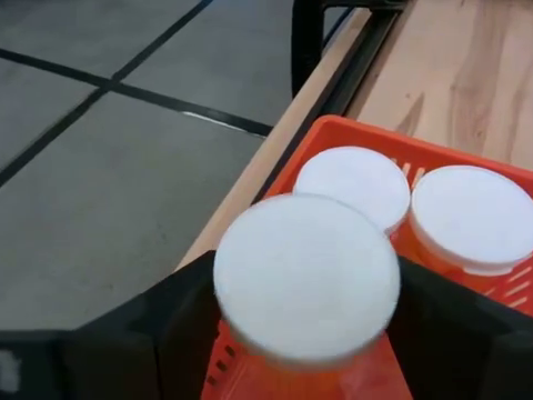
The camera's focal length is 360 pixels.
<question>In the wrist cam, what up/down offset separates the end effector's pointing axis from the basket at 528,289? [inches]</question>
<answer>0.7 down</answer>
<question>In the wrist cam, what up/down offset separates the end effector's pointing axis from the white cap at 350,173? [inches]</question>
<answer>0.7 up</answer>
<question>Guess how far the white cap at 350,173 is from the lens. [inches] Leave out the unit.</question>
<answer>5.6</answer>
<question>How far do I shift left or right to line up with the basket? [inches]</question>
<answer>3.3 right</answer>
